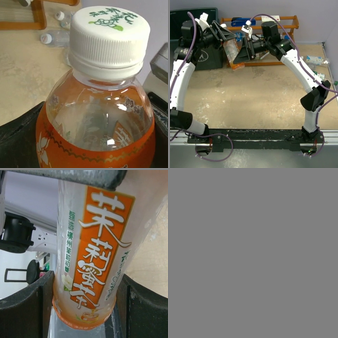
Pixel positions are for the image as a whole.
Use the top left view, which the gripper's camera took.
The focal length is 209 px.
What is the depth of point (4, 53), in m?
0.55
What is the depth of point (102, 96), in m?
0.10
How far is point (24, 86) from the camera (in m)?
0.59
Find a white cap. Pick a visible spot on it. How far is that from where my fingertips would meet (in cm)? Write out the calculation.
Where the fingertips would meet: at (96, 104), depth ≈ 14.8 cm
White cap: at (110, 32), depth ≈ 8.2 cm
Forward = object depth - fingertip depth = 8.2 - 14.8 = -6.6 cm
Right of the fingertips ≈ 0.9 cm
Down from the fingertips ≈ -3.9 cm
Distance = sqrt(forward^2 + right^2 + down^2) = sqrt((-6.6)^2 + 0.9^2 + (-3.9)^2) = 7.7 cm
